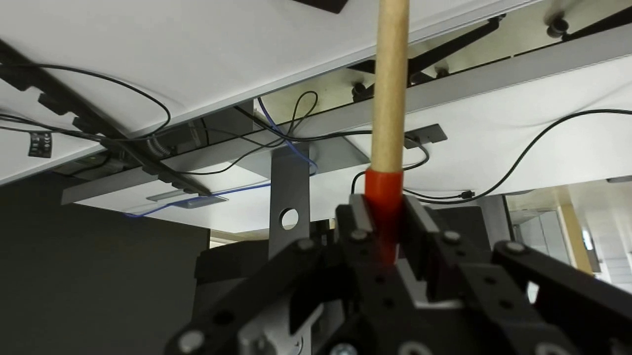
Q: Estimate the camera's range to the marker near (388, 99). Give it in metres. Answer in JSON.
A: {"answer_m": 0.155}
Q: Estimate the camera's range to pixel (50, 266). Give it in metres. Answer in JSON.
A: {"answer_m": 0.982}
Q: Estimate the camera's range to pixel (417, 219). Give it in metres. Answer in JSON.
A: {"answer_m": 0.145}
